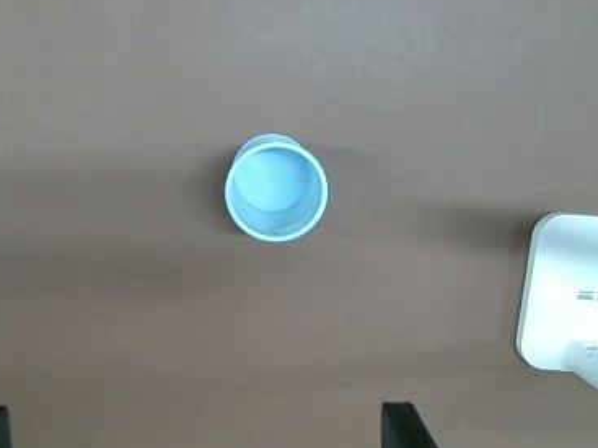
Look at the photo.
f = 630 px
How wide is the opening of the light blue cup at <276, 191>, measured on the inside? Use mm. 82 mm
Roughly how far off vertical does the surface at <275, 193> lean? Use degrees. 88 degrees
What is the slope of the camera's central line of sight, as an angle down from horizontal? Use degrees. 77 degrees
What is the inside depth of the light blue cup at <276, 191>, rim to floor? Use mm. 91 mm
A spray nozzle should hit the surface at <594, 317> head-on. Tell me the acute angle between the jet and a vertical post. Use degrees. 2 degrees
